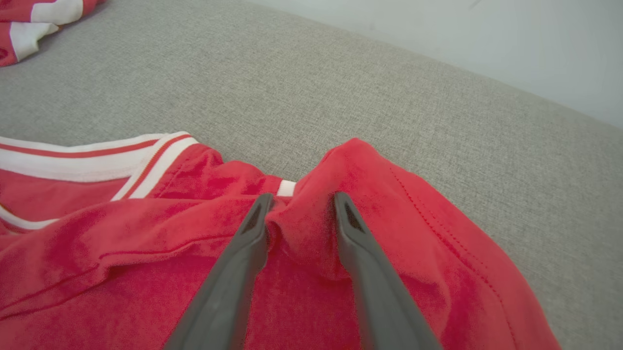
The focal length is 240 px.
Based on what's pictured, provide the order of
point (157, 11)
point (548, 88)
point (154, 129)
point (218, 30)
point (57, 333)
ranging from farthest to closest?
1. point (157, 11)
2. point (218, 30)
3. point (548, 88)
4. point (154, 129)
5. point (57, 333)

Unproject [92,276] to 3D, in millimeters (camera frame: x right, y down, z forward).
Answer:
(-96, 44, 99)

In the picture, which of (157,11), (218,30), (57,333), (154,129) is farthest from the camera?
(157,11)

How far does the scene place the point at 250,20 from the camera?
228 millimetres

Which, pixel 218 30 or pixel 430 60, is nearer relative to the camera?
pixel 430 60

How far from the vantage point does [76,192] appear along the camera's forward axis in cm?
12.9

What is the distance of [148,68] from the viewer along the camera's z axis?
0.195 metres

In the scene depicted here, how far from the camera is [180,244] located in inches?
3.95

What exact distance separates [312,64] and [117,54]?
17.5 centimetres

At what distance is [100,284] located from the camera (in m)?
0.100

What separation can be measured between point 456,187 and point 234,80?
16.1cm

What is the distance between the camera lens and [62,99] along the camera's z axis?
7.29 inches

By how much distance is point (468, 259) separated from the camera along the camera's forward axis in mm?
99

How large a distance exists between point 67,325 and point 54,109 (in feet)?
0.572

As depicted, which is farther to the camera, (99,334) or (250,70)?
(250,70)

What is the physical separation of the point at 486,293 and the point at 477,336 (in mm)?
17

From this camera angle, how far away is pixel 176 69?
0.191 meters

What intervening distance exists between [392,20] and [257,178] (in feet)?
0.714

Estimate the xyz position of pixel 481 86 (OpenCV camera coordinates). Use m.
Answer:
(0.119, -0.062, 0.169)

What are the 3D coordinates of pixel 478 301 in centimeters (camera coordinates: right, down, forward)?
(6.7, 5.1, 9.0)

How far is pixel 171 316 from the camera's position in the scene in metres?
0.098

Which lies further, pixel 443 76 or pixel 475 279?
pixel 443 76

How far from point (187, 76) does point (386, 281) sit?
19.5 centimetres
